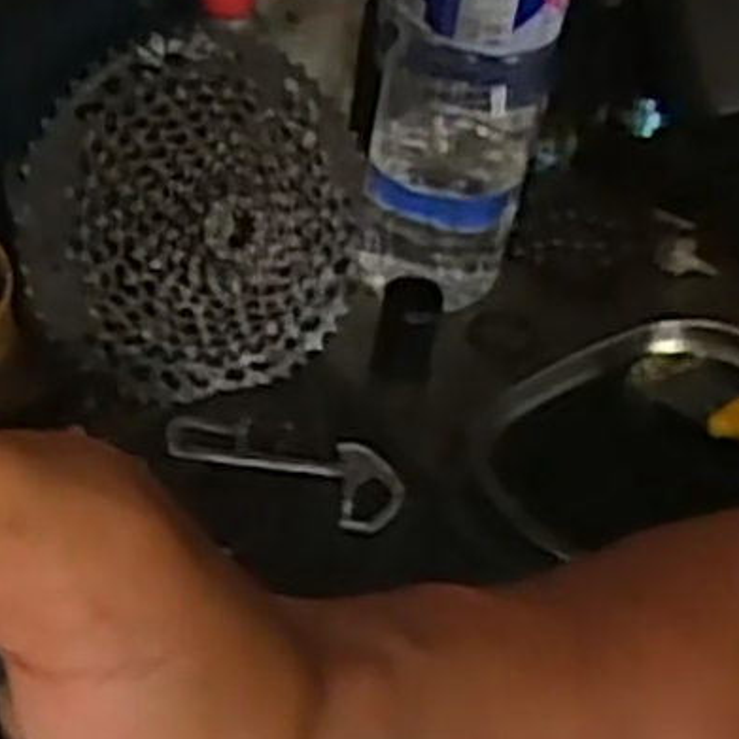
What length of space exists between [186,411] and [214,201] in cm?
11.9

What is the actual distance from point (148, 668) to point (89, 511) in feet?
0.077

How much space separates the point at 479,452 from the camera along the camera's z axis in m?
0.746

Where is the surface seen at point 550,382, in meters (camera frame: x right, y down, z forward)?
(0.099, 0.007, 0.784)

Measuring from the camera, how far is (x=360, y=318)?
0.797 metres

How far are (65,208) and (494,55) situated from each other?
232 millimetres

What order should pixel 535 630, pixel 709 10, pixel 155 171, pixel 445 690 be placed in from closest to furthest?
pixel 445 690 < pixel 535 630 < pixel 155 171 < pixel 709 10

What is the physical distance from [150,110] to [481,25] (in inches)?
6.79

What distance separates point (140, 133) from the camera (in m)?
0.701

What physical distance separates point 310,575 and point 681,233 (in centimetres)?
36.3

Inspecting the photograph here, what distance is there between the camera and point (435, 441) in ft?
2.497

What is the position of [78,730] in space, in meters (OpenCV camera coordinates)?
(-0.041, 0.051, 0.195)

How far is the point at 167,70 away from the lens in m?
0.713

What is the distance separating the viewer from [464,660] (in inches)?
10.95

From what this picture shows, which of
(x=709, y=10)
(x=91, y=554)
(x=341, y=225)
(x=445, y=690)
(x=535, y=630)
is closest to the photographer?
(x=91, y=554)

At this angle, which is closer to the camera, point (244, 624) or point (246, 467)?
point (244, 624)

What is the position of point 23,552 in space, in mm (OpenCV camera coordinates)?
(-47, 25, 189)

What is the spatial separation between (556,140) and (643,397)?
22.7 cm

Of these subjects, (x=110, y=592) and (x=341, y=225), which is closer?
(x=110, y=592)

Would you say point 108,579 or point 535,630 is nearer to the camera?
point 108,579

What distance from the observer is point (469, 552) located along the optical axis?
70.3 centimetres

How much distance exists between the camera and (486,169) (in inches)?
33.22

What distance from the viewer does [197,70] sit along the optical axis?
72.1 centimetres
